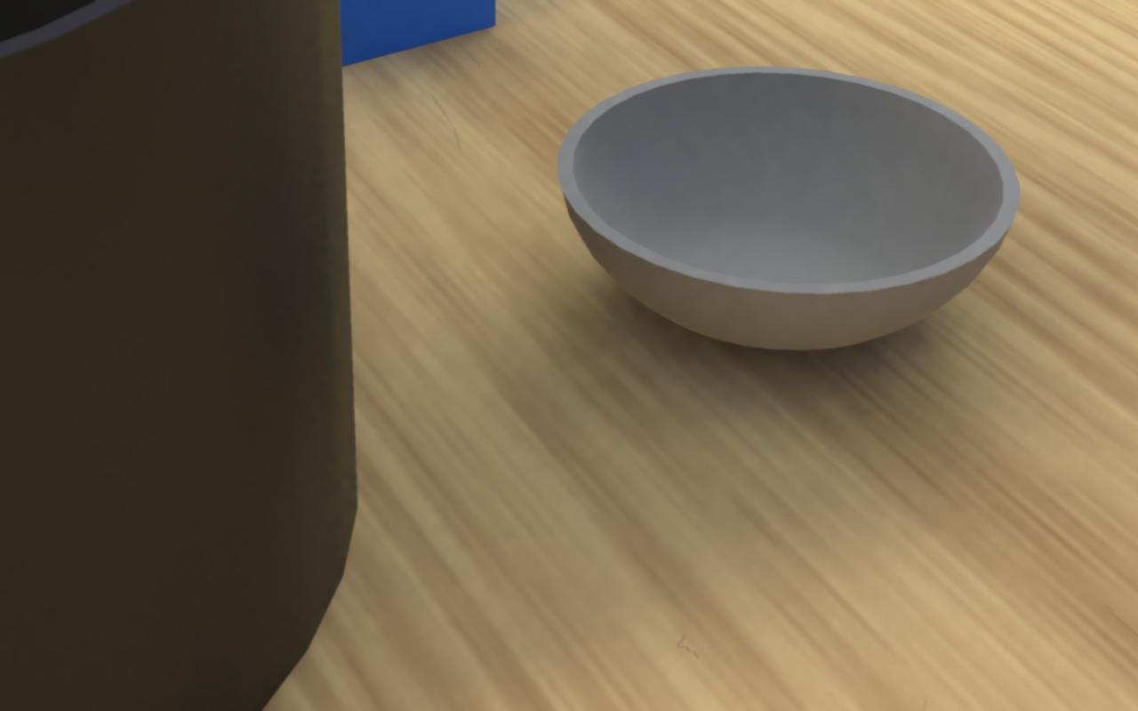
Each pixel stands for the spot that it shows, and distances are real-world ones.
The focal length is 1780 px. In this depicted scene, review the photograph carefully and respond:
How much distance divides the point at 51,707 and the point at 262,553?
38 millimetres

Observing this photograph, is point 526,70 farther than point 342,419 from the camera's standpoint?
Yes

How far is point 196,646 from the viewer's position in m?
0.237

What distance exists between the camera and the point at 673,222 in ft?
1.189

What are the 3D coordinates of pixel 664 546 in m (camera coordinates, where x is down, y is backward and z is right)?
(0.031, -0.289, 0.015)

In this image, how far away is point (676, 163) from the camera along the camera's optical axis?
1.208ft

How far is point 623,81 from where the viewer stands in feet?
1.398

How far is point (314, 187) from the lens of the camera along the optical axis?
0.236 m

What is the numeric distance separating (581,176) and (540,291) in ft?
0.079

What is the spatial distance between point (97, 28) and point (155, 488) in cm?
6.1

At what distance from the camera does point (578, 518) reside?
0.295 meters

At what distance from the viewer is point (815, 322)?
30.8 centimetres

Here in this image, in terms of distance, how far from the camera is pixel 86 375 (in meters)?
0.199

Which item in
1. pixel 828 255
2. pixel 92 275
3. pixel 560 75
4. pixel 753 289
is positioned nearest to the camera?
pixel 92 275

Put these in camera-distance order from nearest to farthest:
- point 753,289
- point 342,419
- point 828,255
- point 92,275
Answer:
1. point 92,275
2. point 342,419
3. point 753,289
4. point 828,255

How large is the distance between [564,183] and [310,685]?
0.367 ft

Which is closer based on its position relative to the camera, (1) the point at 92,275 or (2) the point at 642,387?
(1) the point at 92,275

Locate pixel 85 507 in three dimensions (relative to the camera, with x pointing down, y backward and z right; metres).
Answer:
(0.018, -0.208, -0.056)

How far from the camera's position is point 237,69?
0.205 m

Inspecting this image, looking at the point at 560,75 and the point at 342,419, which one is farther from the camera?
the point at 560,75

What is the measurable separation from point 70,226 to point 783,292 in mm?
144

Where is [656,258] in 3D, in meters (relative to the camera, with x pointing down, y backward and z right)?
(-0.017, -0.310, 0.015)

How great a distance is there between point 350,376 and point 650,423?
0.205 ft
